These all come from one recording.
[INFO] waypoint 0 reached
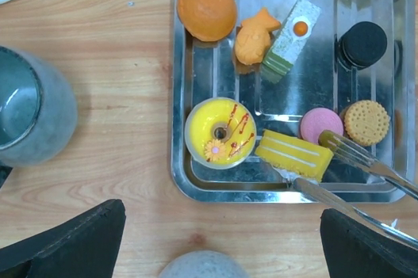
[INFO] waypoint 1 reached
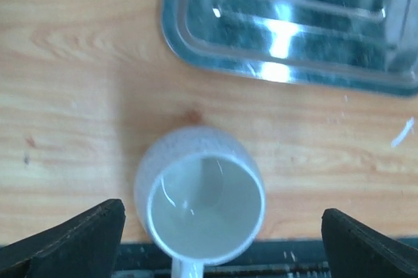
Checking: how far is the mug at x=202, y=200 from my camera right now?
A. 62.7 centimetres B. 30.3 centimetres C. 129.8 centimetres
B
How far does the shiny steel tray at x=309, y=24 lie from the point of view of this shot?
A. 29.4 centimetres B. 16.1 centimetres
A
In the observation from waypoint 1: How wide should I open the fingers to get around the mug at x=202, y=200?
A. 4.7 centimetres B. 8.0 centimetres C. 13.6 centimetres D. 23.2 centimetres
B
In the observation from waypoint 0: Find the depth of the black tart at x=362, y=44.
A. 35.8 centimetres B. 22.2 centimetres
A
